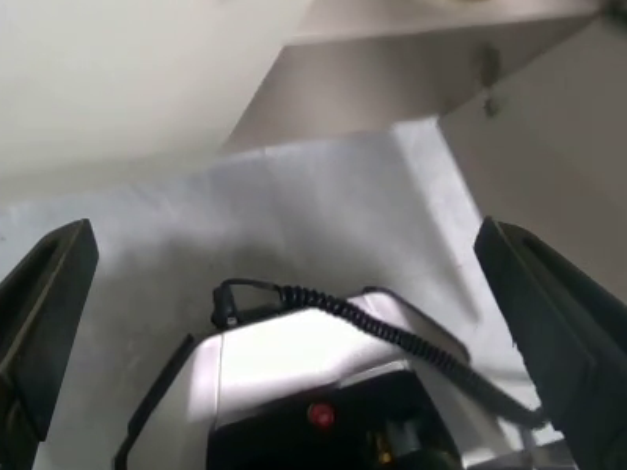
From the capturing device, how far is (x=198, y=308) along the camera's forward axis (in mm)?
764

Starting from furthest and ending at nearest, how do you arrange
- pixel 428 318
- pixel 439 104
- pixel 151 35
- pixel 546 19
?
1. pixel 439 104
2. pixel 428 318
3. pixel 546 19
4. pixel 151 35

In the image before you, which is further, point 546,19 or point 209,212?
point 209,212

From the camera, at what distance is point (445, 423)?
2.083 ft

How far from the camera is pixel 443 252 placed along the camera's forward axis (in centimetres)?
95.6

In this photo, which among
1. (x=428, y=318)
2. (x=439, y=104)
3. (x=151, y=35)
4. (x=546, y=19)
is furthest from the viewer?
(x=439, y=104)

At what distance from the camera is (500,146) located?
775mm

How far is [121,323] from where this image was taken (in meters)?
0.718

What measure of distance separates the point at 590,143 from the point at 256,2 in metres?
0.496

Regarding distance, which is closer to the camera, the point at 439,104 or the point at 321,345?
the point at 321,345

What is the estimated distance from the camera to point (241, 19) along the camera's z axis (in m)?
0.330

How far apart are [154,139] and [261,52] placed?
15.8cm

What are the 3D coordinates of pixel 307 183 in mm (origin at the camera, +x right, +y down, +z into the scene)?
(-13, -85, 857)

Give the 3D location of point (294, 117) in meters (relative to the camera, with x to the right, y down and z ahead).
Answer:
(-0.023, -0.132, 0.583)

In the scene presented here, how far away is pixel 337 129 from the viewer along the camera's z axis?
70.7 cm

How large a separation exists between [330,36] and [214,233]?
1.461 ft

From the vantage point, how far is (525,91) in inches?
27.72

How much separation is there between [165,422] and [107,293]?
0.271m

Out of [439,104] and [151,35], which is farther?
[439,104]

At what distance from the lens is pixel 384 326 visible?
61.2 centimetres

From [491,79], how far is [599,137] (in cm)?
15.5

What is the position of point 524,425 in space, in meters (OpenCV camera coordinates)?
(0.267, 0.244, 0.675)

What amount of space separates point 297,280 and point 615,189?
44.2 centimetres
